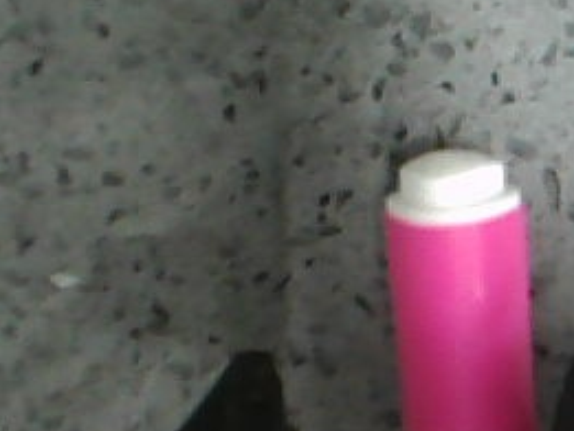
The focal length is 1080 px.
**Question:** What is the Euclidean distance between the surface at (392, 183) and the surface at (287, 381)?
A: 1.6 centimetres
B: 5.1 centimetres
C: 2.9 centimetres
D: 0.9 centimetres
**Answer:** C: 2.9 centimetres

**Question:** If I'm looking through this camera, how far away is the surface at (287, 381)?
A: 45.2 centimetres
B: 20.6 centimetres
C: 14.0 centimetres
D: 30.5 centimetres
**Answer:** C: 14.0 centimetres

**Question:** Give an estimate of the distance between the surface at (295, 53) and the surface at (344, 278).
A: 10.5 centimetres
B: 2.8 centimetres
C: 5.5 centimetres
D: 1.5 centimetres
**Answer:** B: 2.8 centimetres

**Question:** What's the distance from my viewpoint to the surface at (295, 53)?
A: 13.0 centimetres
B: 6.0 centimetres
C: 2.7 centimetres
D: 1.3 centimetres
**Answer:** A: 13.0 centimetres

**Question:** Depth to the surface at (344, 278), please.
A: 13.5 centimetres
B: 7.0 centimetres
C: 3.6 centimetres
**Answer:** A: 13.5 centimetres

**Question:** Give the depth of the surface at (144, 16) relative to the camera.
A: 131.7 centimetres
B: 61.3 centimetres
C: 28.6 centimetres
D: 13.3 centimetres
**Answer:** D: 13.3 centimetres

**Question:** From where this photo was taken, how far away is the surface at (392, 183)?
A: 26.1 centimetres
B: 13.1 centimetres
**Answer:** B: 13.1 centimetres

**Question:** I need to know if the surface at (471, 192) is closer than 10 centimetres to the camera.
A: No
B: Yes
**Answer:** A: No

